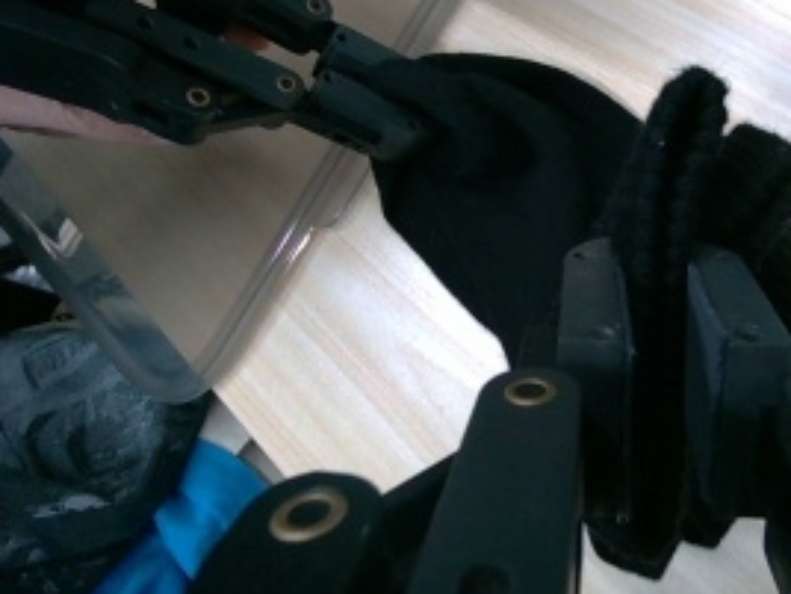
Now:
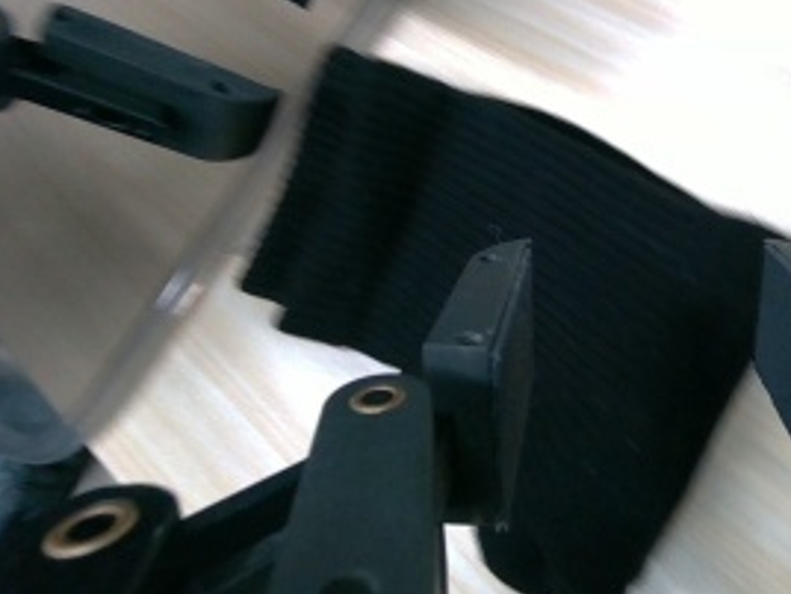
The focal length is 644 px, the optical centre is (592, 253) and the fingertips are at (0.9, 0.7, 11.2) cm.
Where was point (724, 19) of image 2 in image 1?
[777, 6]
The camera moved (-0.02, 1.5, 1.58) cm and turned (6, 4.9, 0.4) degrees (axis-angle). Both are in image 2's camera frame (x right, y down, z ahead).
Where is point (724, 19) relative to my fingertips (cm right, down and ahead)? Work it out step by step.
Same point in image 1: (777, 6)
Lens distortion: small
Corrected for the turn = (777, 6) rotated by (-6, -4.9, -0.4) degrees = (712, 84)
Parallax in y = 84 − 19 = 65 px
Pixels from centre = 84 − 253 = -169 px
Depth = (focal length × move down − pixels from centre × move ahead) ÷ parallax = (644 × 1.5 − (-169) × 1.58) ÷ 65 = (966 − (-267.02)) ÷ 65 = 1233.02 ÷ 65 = 19.0 cm
Right of the camera = (x − centre x) × depth ÷ focal length = (724 − 592) × 19.0 ÷ 644 = 3.9 cm
Down from the camera = (y − centre y) × depth ÷ focal length = (19 − 253) × 19.0 ÷ 644 = -6.9 cm
From the fingertips = (right, down, depth) − fingertips = (3.9, -6.9, 19.0) − (0.9, 0.7, 11.2) = (3.0, -7.6, 7.8) cm
Between the fingers? no
